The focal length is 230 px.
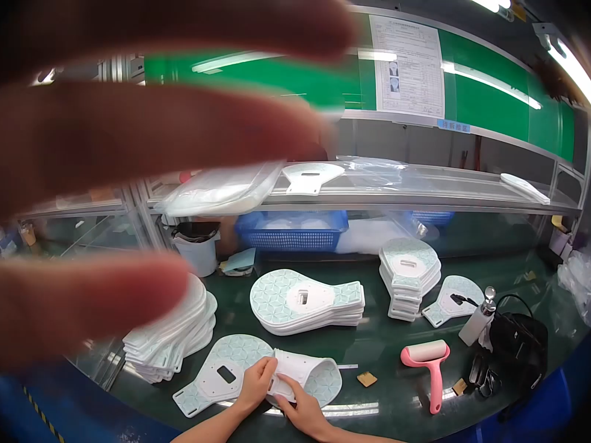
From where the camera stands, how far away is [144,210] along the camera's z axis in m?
0.544

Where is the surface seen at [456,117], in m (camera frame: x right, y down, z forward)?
(0.463, -0.297, 0.475)

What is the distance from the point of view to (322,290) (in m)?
0.526

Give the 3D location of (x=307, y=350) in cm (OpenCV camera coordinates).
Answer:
(3.4, 31.1, 48.4)

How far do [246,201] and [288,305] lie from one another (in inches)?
9.88

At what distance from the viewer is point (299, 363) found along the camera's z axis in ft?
1.228

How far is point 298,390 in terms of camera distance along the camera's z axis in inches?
12.46

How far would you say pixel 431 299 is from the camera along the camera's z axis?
54.8cm

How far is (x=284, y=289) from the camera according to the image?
537 millimetres

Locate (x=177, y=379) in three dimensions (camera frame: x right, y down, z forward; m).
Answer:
(-0.261, 0.357, 0.365)

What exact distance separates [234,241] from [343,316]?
1.618ft

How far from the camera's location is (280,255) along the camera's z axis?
0.780 metres

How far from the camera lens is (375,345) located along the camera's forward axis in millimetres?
489

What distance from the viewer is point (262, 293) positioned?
1.707 feet
